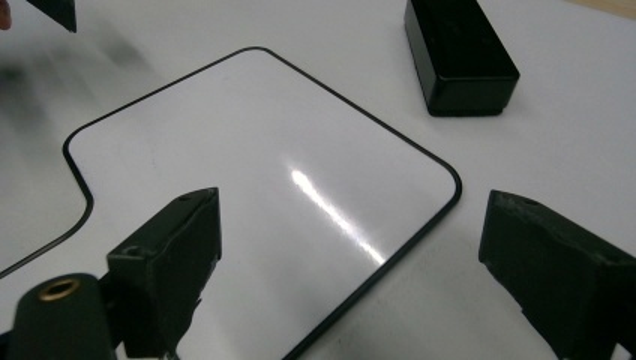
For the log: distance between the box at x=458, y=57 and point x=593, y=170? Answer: 100 mm.
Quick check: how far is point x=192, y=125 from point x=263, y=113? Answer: 48 mm.
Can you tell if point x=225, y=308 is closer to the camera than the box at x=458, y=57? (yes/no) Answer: Yes.
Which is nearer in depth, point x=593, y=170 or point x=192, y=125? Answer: Point x=593, y=170.
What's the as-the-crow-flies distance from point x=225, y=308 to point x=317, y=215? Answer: 61 mm.
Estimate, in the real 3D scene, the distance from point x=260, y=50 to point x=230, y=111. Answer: 77 mm.
